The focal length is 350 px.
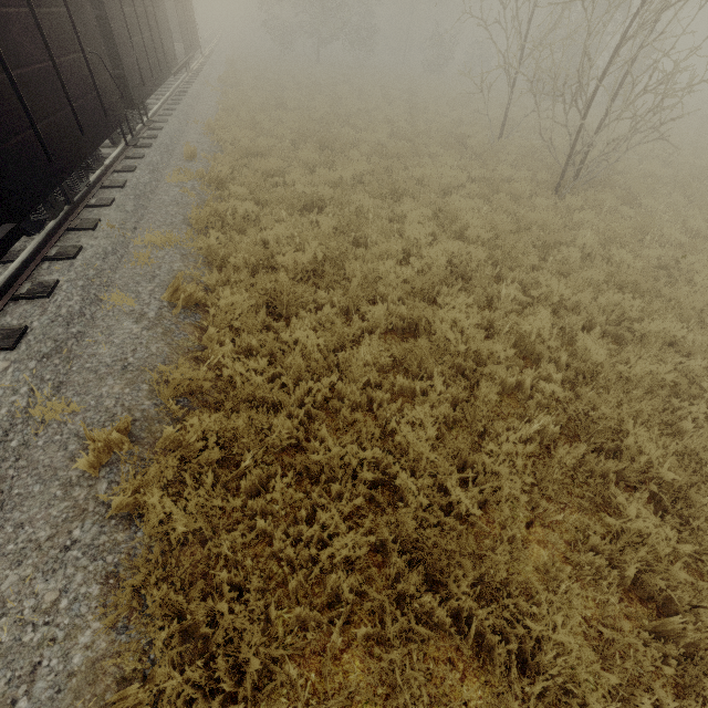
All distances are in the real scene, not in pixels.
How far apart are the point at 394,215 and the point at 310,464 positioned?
6.45 metres

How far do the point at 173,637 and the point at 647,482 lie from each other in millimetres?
4557

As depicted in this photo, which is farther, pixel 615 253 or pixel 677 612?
pixel 615 253

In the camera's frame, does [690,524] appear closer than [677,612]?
No

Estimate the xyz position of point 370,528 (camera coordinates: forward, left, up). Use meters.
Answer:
(3.15, -0.14, -1.55)

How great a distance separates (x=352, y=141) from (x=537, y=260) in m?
8.72

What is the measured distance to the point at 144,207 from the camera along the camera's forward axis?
7.30m

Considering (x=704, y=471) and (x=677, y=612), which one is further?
(x=704, y=471)

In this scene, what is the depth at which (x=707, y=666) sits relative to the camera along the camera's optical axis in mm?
2699

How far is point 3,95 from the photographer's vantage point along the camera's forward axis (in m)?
3.79

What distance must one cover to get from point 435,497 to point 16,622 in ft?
11.0

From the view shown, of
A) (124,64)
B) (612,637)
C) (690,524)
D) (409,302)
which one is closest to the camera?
(612,637)

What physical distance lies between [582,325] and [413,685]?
18.3 ft

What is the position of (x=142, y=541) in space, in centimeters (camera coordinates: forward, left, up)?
(296, 177, -157)

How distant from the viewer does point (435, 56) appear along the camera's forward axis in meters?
28.0

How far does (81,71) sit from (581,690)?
31.2 ft

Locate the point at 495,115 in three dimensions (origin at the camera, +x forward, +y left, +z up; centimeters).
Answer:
(1714, -683, 1154)

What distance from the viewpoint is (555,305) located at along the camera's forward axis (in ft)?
19.9

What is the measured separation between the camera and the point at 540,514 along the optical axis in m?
3.67

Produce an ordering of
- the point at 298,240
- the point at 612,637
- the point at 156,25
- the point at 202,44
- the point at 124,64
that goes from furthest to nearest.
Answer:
the point at 202,44, the point at 156,25, the point at 124,64, the point at 298,240, the point at 612,637

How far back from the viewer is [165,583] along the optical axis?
2.61m

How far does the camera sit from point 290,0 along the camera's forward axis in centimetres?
2639

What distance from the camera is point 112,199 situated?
7047mm
